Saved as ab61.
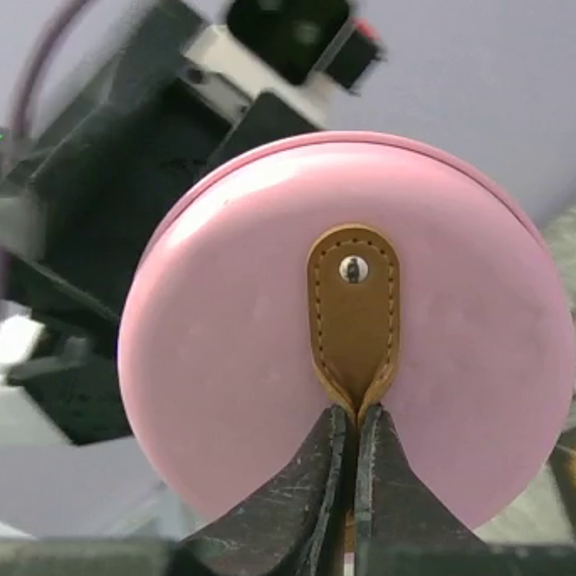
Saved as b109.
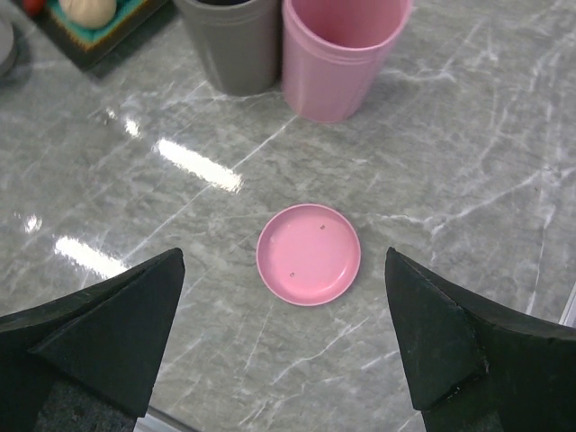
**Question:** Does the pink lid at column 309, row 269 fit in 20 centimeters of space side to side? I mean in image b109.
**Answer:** yes

